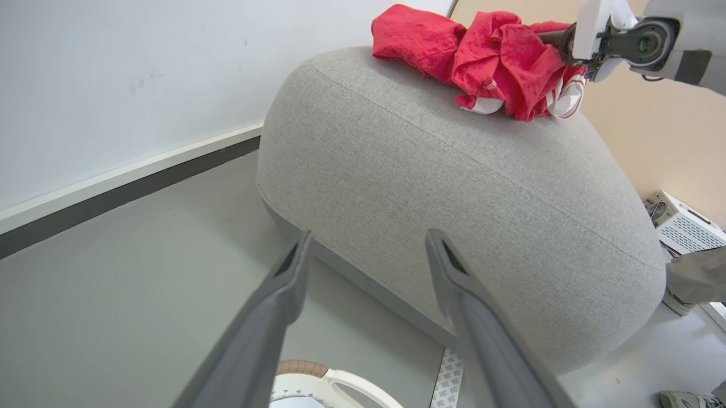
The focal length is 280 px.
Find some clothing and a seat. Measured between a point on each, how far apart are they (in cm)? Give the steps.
Clothing: pixel (499, 63), depth ~ 30.0 cm
Seat: pixel (454, 187), depth ~ 30.8 cm
Difference across the image ~ 14.6 cm
Depth difference = 30.8 - 30.0 = 0.8 cm
Straight-line distance = sqrt(difference across the image**2 + depth difference**2) = sqrt(14.6**2 + 0.8**2) = 14.6 cm
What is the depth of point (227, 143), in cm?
60.1
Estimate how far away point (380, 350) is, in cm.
45.4
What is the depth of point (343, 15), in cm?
69.3
